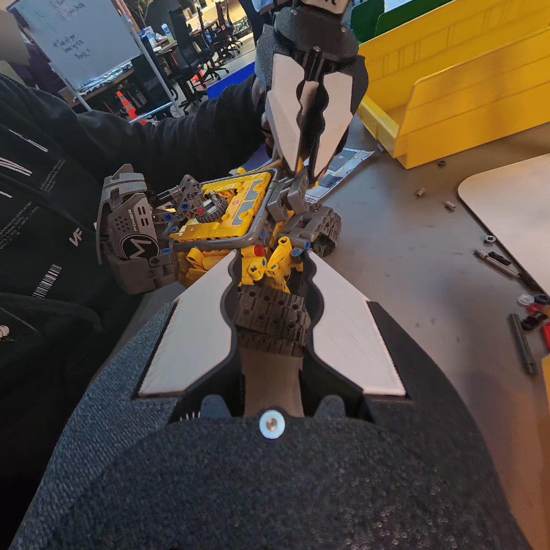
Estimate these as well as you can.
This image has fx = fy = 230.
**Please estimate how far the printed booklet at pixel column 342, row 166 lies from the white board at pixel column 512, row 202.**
I get 20.7 centimetres.

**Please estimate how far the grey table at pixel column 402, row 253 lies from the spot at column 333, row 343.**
I get 19.8 centimetres.

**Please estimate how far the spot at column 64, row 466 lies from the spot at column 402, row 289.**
I get 23.2 centimetres.

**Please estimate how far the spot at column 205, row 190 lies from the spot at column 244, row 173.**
I get 3.9 centimetres.

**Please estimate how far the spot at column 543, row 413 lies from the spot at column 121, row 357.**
I get 22.5 centimetres.

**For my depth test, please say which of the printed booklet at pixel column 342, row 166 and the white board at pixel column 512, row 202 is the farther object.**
The printed booklet, by depth.

